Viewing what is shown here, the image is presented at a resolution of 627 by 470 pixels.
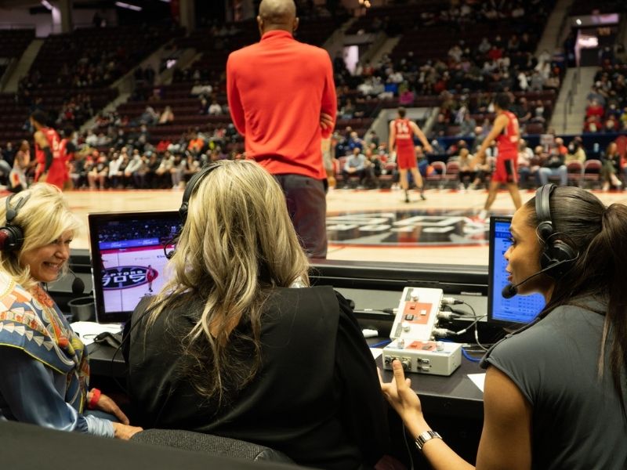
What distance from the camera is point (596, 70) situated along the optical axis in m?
18.0

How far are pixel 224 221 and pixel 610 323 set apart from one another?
30.2 inches

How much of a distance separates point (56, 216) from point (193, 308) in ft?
2.52

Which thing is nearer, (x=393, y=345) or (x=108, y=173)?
(x=393, y=345)

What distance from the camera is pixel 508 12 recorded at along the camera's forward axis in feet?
69.7

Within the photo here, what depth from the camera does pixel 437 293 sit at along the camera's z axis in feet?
8.07

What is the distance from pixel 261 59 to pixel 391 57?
1870 centimetres

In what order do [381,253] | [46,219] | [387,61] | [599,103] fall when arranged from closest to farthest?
[46,219] < [381,253] < [599,103] < [387,61]

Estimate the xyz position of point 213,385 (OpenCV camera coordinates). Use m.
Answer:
(-0.20, 0.30, 1.39)

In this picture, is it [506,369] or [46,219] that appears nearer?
[506,369]

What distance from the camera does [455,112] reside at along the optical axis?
1664 cm

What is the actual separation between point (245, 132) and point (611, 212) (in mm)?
2339

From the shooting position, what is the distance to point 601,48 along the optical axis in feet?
61.3

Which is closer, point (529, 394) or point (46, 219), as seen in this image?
point (529, 394)

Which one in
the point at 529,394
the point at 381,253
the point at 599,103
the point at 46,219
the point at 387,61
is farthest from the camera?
the point at 387,61

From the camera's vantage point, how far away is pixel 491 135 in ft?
26.0

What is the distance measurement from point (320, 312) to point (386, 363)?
837mm

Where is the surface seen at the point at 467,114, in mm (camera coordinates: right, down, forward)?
(3469, -2710, 15922)

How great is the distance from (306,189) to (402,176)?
7.95m

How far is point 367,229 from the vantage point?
7.39 meters

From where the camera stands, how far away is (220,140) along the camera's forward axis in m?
17.7

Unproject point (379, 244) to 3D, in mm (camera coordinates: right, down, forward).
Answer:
(593, 81, 6332)

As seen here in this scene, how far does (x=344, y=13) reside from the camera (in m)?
22.2
